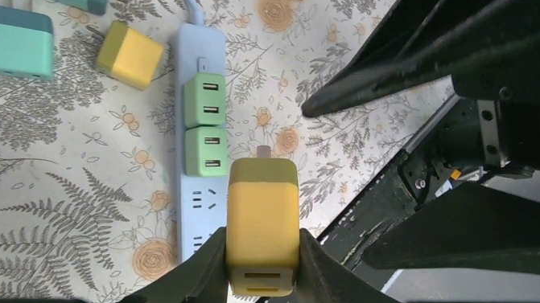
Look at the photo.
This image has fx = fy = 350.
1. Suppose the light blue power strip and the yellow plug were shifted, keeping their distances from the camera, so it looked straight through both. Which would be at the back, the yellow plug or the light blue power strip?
The light blue power strip
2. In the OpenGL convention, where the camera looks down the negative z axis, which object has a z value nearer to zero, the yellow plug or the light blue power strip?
The yellow plug
